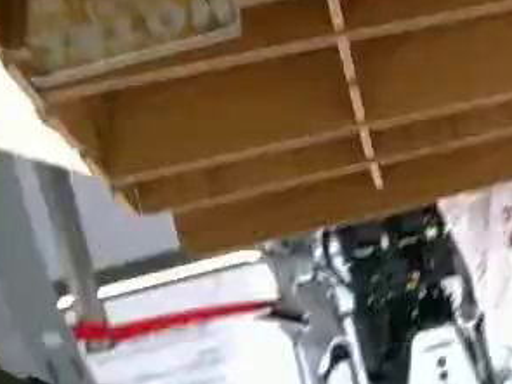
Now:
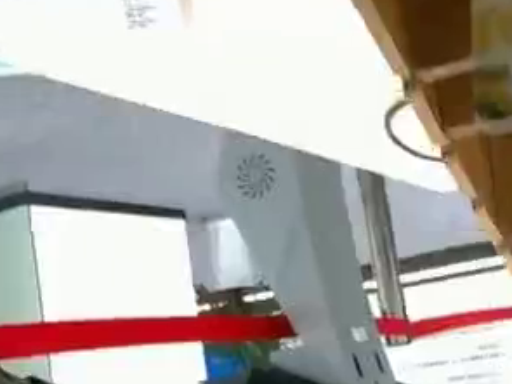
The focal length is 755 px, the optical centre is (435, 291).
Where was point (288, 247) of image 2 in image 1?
out of view
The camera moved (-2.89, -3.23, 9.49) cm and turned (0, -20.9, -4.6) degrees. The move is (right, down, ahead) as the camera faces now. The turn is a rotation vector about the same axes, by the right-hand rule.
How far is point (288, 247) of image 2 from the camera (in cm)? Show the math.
In image 1: out of view, so can't triangulate
Depth by eye ≈ 152.3 cm
